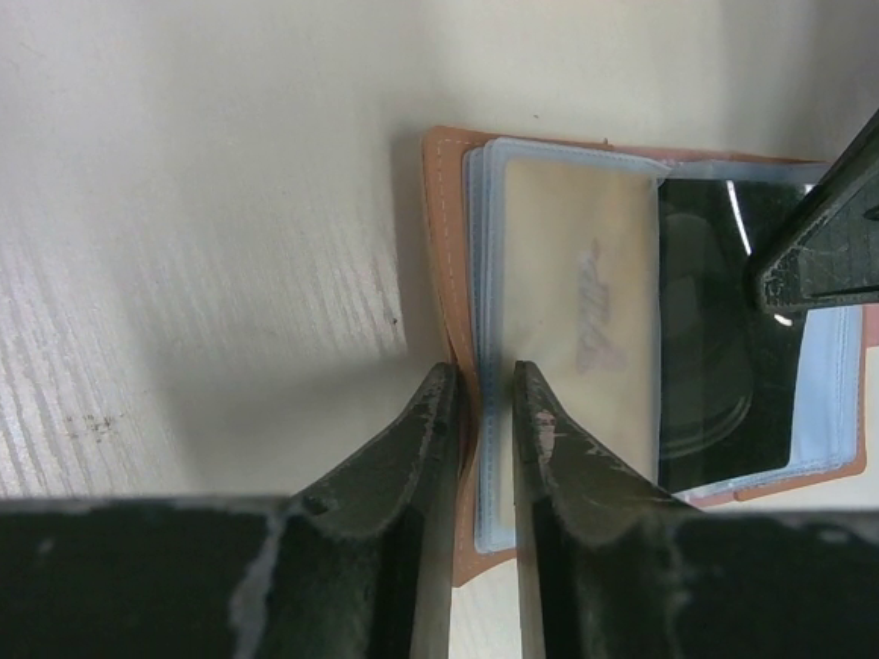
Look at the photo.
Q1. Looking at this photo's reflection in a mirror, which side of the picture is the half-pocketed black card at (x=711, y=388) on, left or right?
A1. left

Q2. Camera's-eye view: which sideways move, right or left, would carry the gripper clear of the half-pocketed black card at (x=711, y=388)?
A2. left

